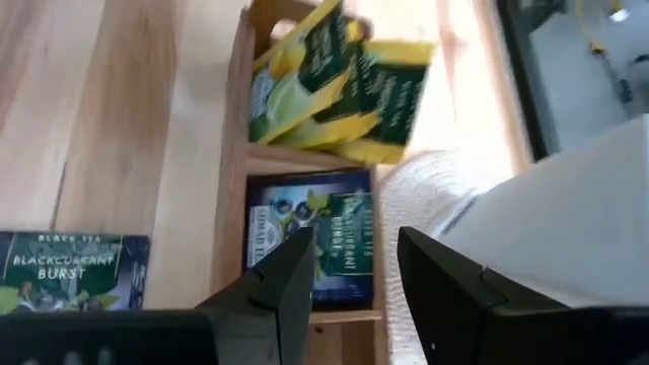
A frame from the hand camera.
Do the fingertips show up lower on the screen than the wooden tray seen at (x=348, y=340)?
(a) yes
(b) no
b
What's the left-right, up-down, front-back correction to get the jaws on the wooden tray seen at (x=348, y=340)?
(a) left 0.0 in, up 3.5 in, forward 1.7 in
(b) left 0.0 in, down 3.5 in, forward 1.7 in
b
